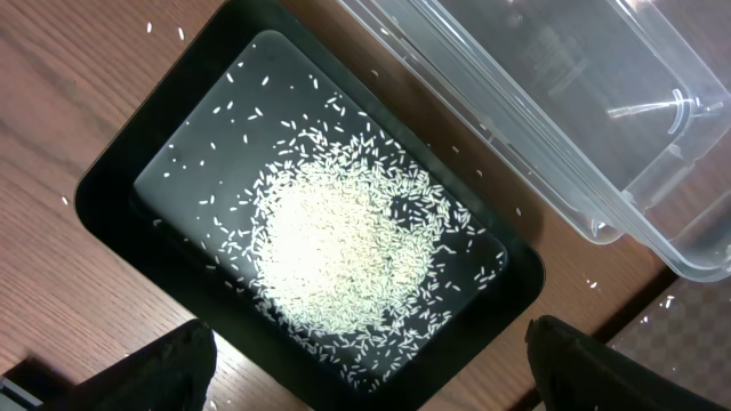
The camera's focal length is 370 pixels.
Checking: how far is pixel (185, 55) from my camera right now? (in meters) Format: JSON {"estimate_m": 0.217}
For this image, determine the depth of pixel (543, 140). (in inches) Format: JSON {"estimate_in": 7.0}
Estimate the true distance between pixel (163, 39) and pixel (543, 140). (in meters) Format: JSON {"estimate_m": 0.252}
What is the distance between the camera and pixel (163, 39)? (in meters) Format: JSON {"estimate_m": 0.254}
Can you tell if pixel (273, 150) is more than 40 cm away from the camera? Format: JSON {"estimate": false}
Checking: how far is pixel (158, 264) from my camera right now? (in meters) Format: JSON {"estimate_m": 0.264}
